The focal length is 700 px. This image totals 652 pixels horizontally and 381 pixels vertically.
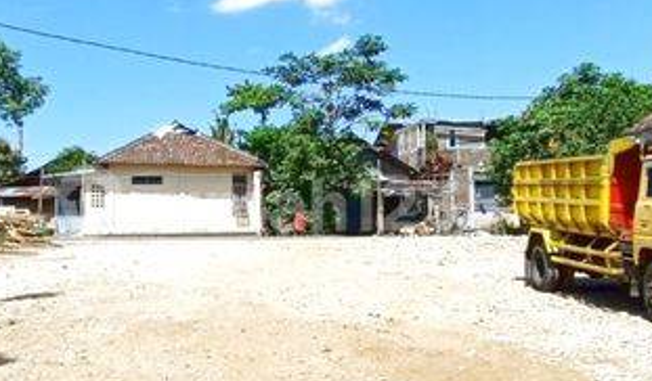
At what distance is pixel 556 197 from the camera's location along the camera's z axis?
1208 cm

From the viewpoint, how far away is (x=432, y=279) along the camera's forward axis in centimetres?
1375

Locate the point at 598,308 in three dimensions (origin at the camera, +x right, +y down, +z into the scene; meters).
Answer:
(3.87, 1.71, 10.49)

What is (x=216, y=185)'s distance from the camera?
33.8m

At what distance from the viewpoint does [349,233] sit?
34.3 metres

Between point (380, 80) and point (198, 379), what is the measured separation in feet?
88.6

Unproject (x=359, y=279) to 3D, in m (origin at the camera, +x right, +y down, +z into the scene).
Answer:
(0.60, 1.73, 13.65)

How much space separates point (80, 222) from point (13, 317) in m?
25.2

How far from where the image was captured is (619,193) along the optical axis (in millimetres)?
10756

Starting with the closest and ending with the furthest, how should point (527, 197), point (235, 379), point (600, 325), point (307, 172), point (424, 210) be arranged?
point (235, 379) → point (600, 325) → point (527, 197) → point (307, 172) → point (424, 210)

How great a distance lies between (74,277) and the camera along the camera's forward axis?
13.7m

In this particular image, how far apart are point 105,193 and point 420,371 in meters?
27.9

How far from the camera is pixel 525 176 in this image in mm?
13489

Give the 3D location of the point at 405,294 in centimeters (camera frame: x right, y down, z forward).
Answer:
(127, 172, 1171)

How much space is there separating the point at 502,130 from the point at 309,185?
11.0m

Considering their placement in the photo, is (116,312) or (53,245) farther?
(53,245)

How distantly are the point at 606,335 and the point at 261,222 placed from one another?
26659 millimetres

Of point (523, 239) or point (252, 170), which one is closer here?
point (523, 239)

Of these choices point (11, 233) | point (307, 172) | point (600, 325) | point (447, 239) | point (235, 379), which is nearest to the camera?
point (235, 379)

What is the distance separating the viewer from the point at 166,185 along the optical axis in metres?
33.0

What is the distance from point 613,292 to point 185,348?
26.0 ft

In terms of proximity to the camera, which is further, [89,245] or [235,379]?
[89,245]

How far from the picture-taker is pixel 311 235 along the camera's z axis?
106 feet
